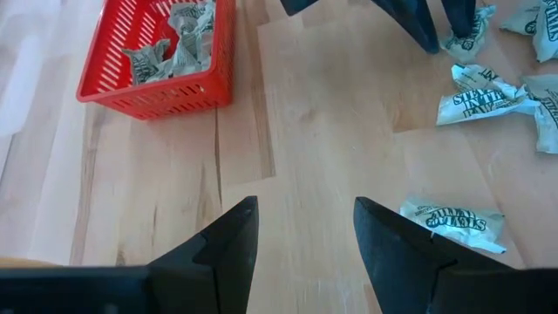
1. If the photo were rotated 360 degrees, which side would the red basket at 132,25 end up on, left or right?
left
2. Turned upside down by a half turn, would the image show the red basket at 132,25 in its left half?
no
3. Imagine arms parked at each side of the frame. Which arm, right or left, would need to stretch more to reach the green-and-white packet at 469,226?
left
